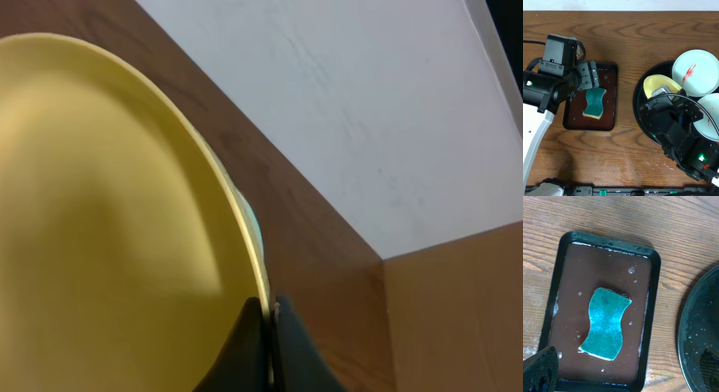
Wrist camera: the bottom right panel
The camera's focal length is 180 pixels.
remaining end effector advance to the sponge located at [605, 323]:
19 centimetres
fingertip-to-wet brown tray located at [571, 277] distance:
27 centimetres
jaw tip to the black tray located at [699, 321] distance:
33 centimetres
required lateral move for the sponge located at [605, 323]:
Left
